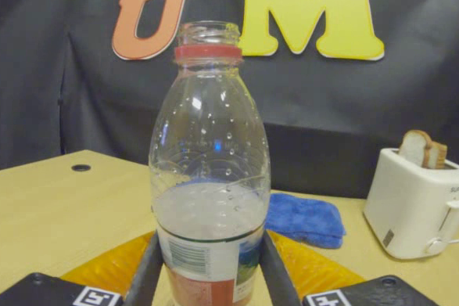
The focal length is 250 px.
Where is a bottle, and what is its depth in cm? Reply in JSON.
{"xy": [208, 160], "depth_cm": 9.3}
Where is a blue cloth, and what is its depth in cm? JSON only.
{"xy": [305, 218], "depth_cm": 40.4}
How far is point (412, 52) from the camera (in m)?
0.382
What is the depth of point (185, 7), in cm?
65.6
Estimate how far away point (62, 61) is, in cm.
92.7
